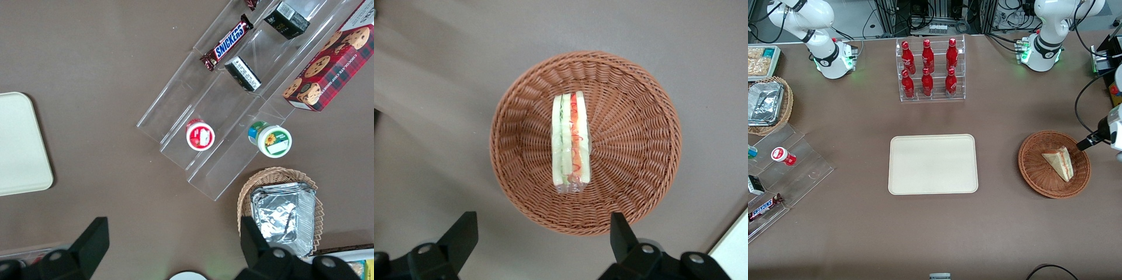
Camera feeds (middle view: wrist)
width of the basket at x=637, y=146: 290 millimetres
sensor-to-basket at x=637, y=146 distance: 381 millimetres
viewer distance to the sandwich at x=572, y=146: 300 millimetres
